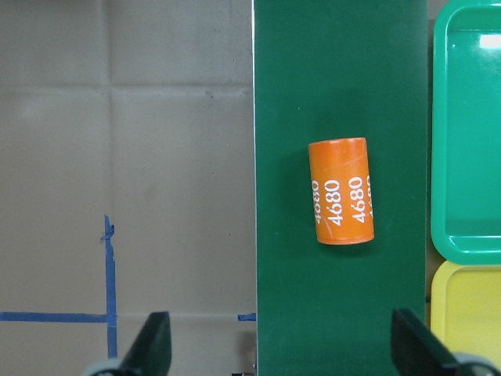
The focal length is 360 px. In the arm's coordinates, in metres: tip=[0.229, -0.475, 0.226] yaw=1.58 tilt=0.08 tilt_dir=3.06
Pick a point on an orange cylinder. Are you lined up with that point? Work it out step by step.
Orange cylinder: pixel (338, 160)
Spot straight below the gripper: (265, 253)
Error right in the image ≈ 0.057 m
Error up in the image ≈ 0.077 m
Image right, in the arm's axes = (cos(yaw), sin(yaw)) = (cos(1.58), sin(1.58)) = (-0.009, 1.000)
Image up, in the arm's axes = (-sin(yaw), cos(yaw)) = (-1.000, -0.009)
Move = error right * image right + error up * image up = 0.057 * (-0.009, 1.000) + 0.077 * (-1.000, -0.009) = (-0.078, 0.056) m
Goal = tip + move = (0.229, -0.475) + (-0.078, 0.056) = (0.151, -0.419) m
Length of the move = sqrt((-0.078)^2 + 0.056^2) = 0.096 m
Lined up (within 0.02 m)? 0.096 >= 0.02, so no
